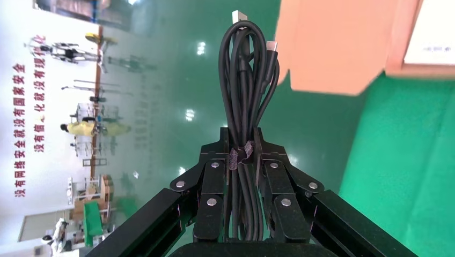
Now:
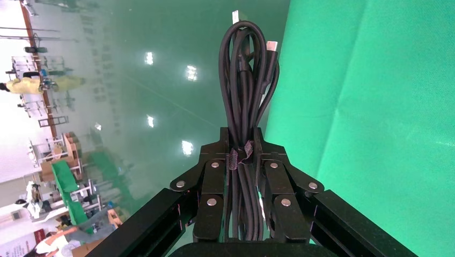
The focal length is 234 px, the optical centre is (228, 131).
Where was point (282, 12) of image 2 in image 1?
[348, 124]
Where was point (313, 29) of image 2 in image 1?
[378, 144]
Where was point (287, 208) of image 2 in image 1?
on the gripper
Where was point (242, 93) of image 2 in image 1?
moved
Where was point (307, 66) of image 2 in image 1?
[371, 173]
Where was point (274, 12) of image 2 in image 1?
[340, 123]
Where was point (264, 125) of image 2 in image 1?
hidden
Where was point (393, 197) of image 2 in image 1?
out of view
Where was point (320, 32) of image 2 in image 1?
[384, 148]
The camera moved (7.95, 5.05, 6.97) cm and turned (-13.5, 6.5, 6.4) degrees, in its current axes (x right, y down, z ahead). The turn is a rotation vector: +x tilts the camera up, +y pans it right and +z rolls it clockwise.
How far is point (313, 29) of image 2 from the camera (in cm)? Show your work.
Match in image 1: (378, 144)
Lens distortion: small
With the camera's turn undone = (378, 144) rotated by (13.5, -6.5, -6.4) degrees = (343, 75)
Parallax in y = 75 - 29 = 46 px
Pixels from centre = 75 - 131 = -56 px
Depth = (focal length * move down - pixels from centre * move ahead) / parallax = (234 * 5.05 - (-56) * 6.97) / 46 = (1181.7 - (-390.32)) / 46 = 1572.02 / 46 = 34.2 cm
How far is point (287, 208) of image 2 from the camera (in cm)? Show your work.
Match in image 1: it moves with the camera, so can't triangulate
Depth by eye ~ 9.0 cm
